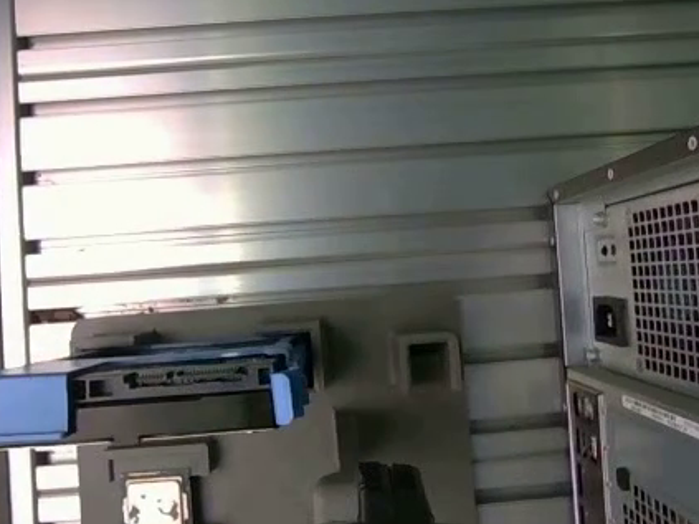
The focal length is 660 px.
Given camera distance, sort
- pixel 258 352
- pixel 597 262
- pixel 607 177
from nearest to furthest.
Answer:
1. pixel 258 352
2. pixel 607 177
3. pixel 597 262

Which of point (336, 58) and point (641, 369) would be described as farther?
point (336, 58)

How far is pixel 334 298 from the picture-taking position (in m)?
0.38

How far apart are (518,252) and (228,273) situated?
0.17m

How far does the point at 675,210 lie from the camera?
0.27 m

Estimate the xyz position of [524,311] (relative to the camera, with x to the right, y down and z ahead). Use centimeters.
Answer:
(10.1, 2.8, 37.7)

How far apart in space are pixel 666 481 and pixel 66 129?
0.35 meters

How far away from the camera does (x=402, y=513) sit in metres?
0.13

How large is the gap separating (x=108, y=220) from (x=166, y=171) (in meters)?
0.04

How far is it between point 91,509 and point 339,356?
0.16 meters

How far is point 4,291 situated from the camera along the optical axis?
36.9cm

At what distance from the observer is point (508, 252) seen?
37.9 cm

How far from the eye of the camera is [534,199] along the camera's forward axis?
37.9cm

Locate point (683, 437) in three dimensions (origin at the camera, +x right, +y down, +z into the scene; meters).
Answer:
(0.126, 0.066, 0.247)

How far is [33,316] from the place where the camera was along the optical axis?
1.226 feet

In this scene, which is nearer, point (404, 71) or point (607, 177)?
point (607, 177)

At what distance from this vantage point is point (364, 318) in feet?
1.21
